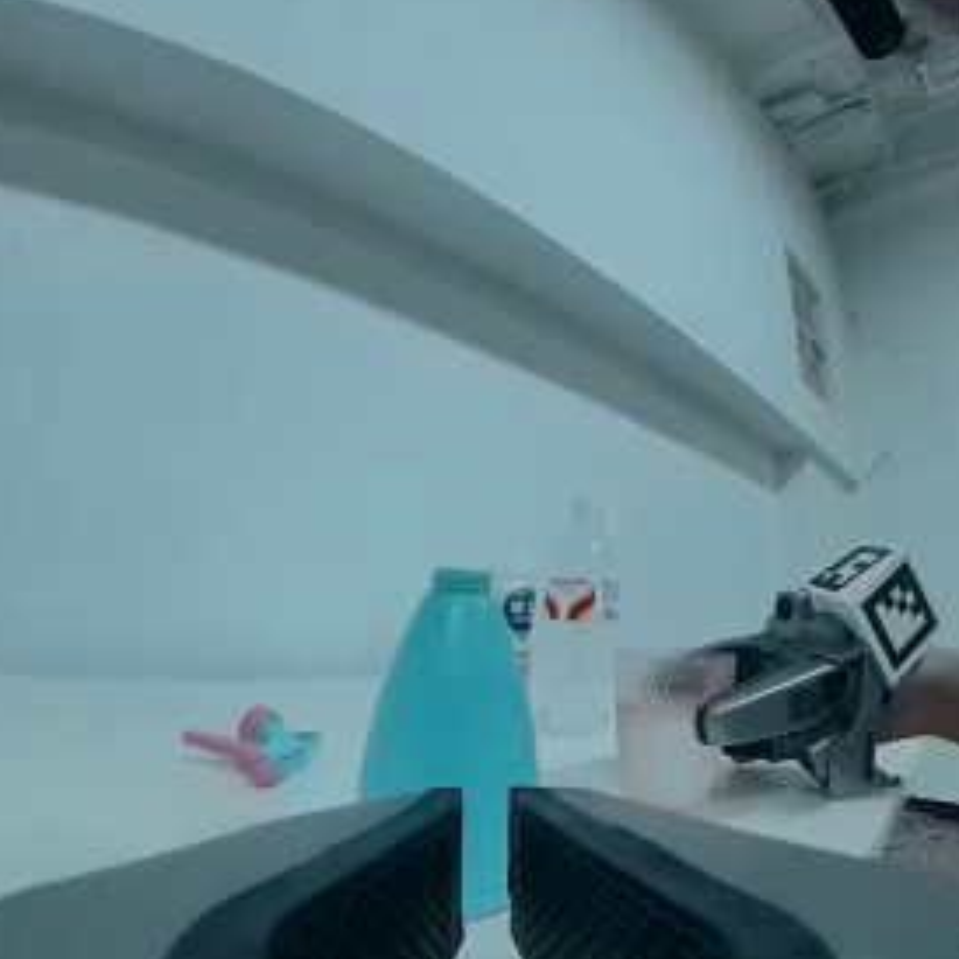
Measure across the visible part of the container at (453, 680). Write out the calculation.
Physical size ≈ 7.1 cm
Edges: (374, 720), (537, 760)
Apparent size = √((537 - 374)² + (760 - 720)²) = 168 px
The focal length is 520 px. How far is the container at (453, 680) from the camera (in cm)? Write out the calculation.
Depth = focal length · physical size / apparent size = 520 · 7.1 / 168 = 22.0 cm
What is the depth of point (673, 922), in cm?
6.2
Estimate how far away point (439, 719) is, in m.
0.204
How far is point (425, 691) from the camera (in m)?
0.210
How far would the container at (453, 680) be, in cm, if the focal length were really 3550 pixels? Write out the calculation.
Depth = focal length · physical size / apparent size = 3550 · 7.1 / 168 = 150.0 cm
